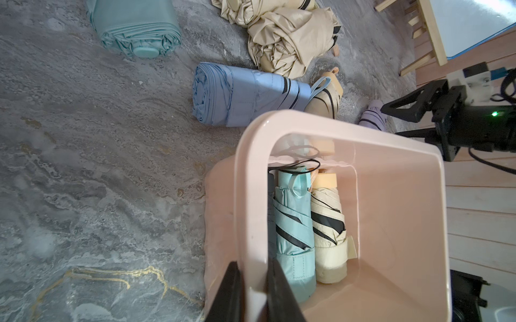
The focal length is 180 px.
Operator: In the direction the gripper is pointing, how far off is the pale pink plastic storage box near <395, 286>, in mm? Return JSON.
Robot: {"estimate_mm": 75}
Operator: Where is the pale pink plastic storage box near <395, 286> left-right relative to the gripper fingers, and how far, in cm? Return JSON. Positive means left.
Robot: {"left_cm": -18.0}
